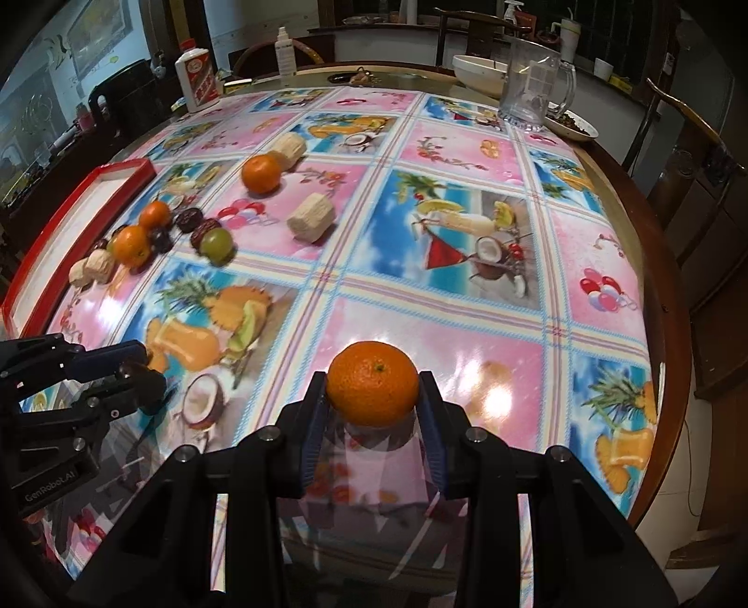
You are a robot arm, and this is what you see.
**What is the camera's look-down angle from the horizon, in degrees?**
58 degrees

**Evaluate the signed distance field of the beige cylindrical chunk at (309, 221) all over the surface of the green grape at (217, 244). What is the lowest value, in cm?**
4.2 centimeters

